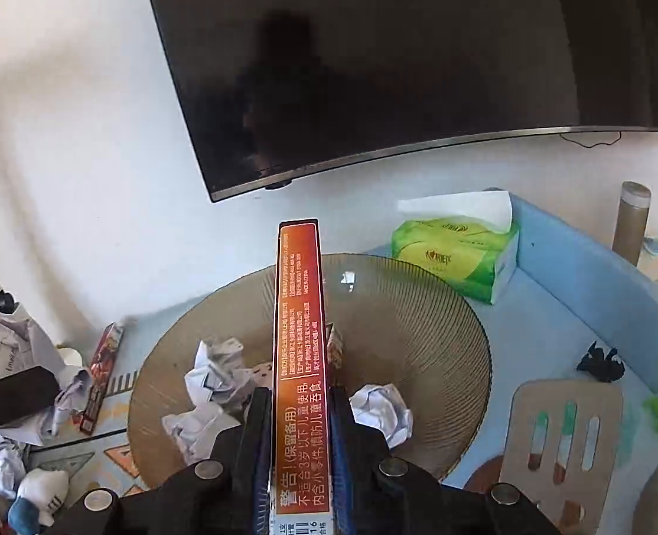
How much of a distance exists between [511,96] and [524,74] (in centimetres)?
3.7

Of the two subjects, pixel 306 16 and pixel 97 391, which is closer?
pixel 306 16

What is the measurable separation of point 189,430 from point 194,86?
26.9 cm

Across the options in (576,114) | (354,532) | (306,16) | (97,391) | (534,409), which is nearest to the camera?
(354,532)

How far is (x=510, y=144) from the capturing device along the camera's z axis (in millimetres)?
475

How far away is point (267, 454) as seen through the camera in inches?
3.50

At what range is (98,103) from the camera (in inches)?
12.43

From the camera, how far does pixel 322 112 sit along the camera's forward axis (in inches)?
11.89

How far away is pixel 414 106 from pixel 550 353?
0.262 metres

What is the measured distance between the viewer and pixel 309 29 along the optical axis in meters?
0.264

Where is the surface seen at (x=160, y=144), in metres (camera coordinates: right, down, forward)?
(-0.184, -0.143, 0.362)

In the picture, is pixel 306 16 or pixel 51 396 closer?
pixel 51 396

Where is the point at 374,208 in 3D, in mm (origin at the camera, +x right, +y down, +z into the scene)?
(59, -77, 470)

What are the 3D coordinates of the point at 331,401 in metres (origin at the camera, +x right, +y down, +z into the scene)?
(0.001, 0.039, 0.103)

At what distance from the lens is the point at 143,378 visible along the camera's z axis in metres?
0.259

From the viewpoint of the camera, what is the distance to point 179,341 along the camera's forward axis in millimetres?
302

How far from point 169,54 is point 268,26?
8.4 cm

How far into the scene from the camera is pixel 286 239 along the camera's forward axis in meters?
0.157

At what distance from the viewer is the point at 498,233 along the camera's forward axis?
1.200 feet

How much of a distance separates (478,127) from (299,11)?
211 mm

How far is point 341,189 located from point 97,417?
391mm

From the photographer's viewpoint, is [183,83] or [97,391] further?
[97,391]

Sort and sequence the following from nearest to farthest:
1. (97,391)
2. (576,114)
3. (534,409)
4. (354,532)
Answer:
1. (354,532)
2. (534,409)
3. (97,391)
4. (576,114)
